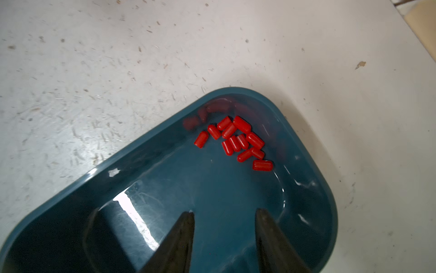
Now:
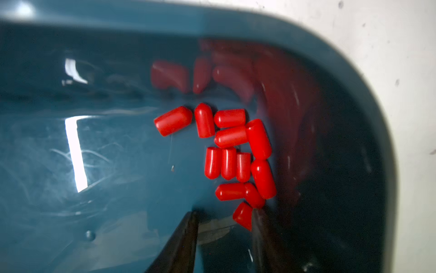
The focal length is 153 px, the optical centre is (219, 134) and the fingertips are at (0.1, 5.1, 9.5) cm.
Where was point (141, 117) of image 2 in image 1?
[188, 145]
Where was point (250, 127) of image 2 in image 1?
[234, 121]
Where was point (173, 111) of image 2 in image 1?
[199, 135]
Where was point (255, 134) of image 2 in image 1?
[238, 123]
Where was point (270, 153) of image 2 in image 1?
[251, 127]
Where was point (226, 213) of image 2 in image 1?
[249, 168]
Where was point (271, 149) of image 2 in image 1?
[250, 125]
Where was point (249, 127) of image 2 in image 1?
[233, 121]
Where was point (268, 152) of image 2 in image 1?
[248, 127]
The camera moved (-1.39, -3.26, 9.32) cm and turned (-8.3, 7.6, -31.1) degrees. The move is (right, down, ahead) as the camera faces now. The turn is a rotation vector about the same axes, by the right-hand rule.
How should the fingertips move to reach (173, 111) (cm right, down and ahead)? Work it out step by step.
Match in image 1: (199, 135)
Lens distortion: small, but non-square pixels can throw off triangulation
Depth by eye ~ 8.7 cm
Right of the camera = (x - centre x) * depth / focal length = (173 - 219) * 8.7 / 153 = -2.6 cm
Down from the camera = (y - centre y) * depth / focal length = (111 - 134) * 8.7 / 153 = -1.3 cm
From the fingertips = (right, down, depth) - fingertips = (-2.6, -1.3, 8.7) - (0.1, 5.1, 9.5) = (-2.7, -6.4, -0.8) cm
Would closing now pinch that exact spot? no
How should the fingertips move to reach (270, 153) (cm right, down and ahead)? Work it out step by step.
Match in image 1: (251, 127)
Lens distortion: small
Without the rotation = (251, 127) rotated by (8.3, -7.6, 31.1) degrees = (236, 118)
Disparity in y = 118 - 153 = -35 px
Pixels from centre = 118 - 134 = -16 px
Depth = (focal length * move down - pixels from centre * move ahead) / disparity = (153 * (-3.26) - (-16) * 9.32) / (-35) = (-498.78 - (-149.12)) / (-35) = -349.66 / (-35) = 10.0 cm
Right of the camera = (x - centre x) * depth / focal length = (270 - 219) * 10.0 / 153 = 3.3 cm
Down from the camera = (y - centre y) * depth / focal length = (153 - 134) * 10.0 / 153 = 1.2 cm
From the fingertips = (right, down, depth) - fingertips = (3.3, 1.2, 10.0) - (0.1, 5.1, 9.5) = (3.2, -3.9, 0.5) cm
Would closing now pinch that exact spot? no
